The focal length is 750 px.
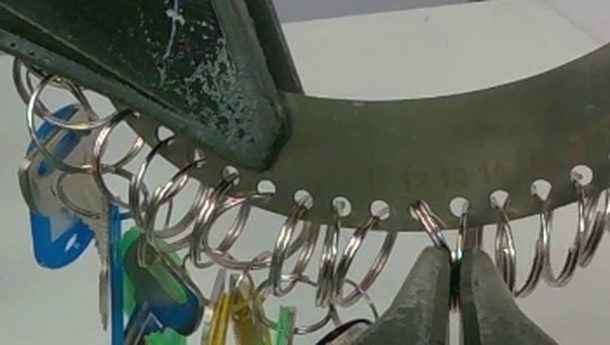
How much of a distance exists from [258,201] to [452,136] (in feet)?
0.132

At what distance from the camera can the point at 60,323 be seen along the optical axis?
1.395ft

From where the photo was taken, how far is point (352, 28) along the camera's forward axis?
2.388 ft

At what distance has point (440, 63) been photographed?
0.699 meters

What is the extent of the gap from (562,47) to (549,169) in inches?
26.21

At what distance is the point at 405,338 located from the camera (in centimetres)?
9.5

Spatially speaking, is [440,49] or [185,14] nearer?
[185,14]

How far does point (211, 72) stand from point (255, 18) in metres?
0.016

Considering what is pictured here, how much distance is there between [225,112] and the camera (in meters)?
0.146

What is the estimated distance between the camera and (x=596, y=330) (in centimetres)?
45.3

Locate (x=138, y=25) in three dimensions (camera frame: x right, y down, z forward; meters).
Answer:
(-0.029, -0.027, 0.146)

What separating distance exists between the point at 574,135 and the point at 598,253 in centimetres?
41.9

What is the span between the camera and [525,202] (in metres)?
0.134

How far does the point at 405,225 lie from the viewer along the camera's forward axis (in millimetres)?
142

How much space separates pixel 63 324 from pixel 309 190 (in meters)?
0.312

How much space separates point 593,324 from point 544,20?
44.4 centimetres

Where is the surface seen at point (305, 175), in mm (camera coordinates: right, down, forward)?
(1, 1, 149)

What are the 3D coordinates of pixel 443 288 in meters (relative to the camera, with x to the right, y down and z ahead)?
(0.022, 0.018, 0.118)

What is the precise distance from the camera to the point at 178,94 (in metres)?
0.147
